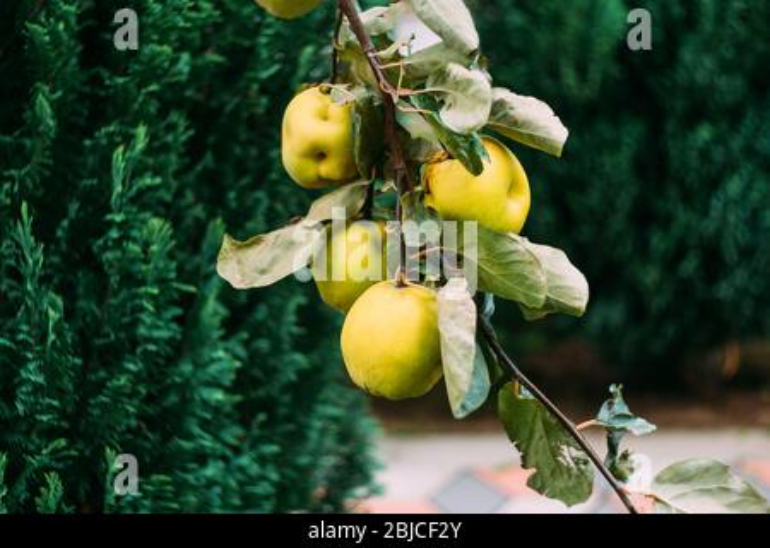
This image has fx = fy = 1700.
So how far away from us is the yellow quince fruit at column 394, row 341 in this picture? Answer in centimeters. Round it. 117 cm.
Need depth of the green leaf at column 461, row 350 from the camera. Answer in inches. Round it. 44 in.
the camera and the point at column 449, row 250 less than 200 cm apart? Yes.
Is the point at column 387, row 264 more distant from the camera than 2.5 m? No.
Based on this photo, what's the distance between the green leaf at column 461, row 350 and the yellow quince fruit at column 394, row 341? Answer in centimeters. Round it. 6 cm.
